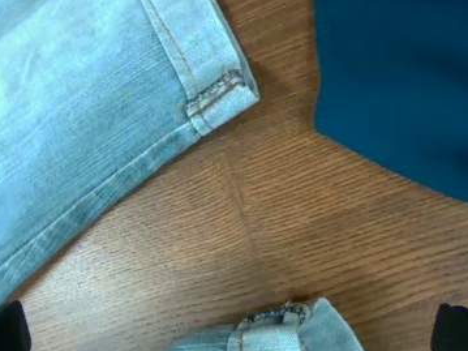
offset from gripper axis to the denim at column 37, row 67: 12.4 cm left / 2.2 cm up.
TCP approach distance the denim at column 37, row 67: 18.5 cm.
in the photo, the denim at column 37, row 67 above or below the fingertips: Above.
